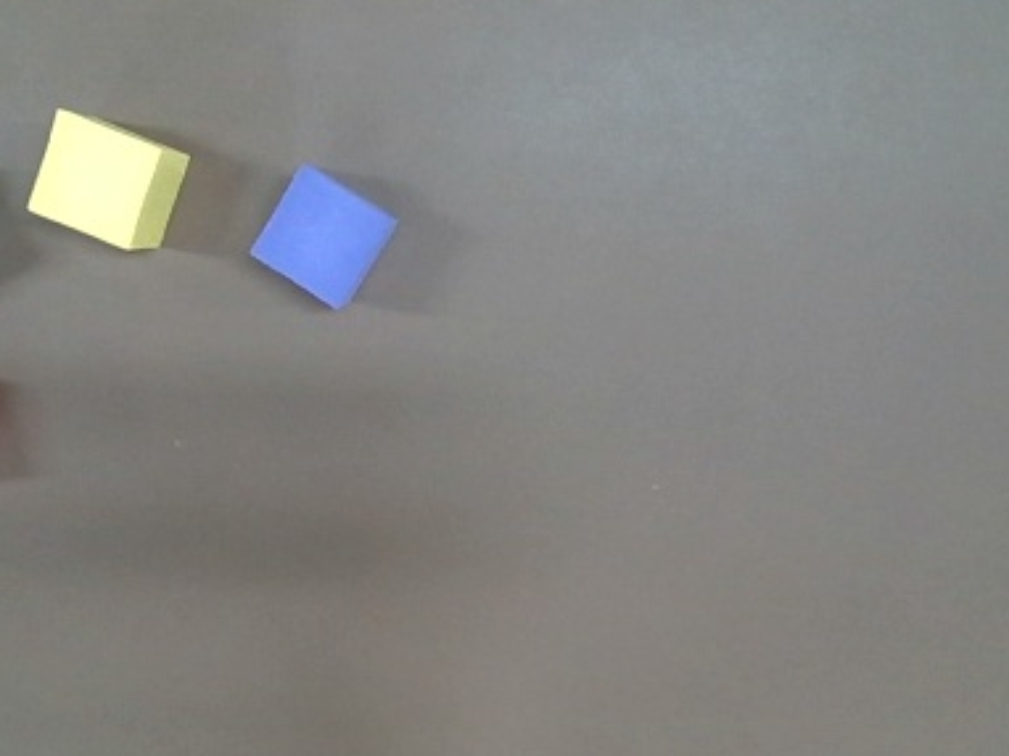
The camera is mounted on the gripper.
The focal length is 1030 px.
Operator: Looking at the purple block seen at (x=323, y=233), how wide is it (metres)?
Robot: 0.062 m, roughly.
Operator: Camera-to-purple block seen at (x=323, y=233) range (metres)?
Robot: 0.575 m.
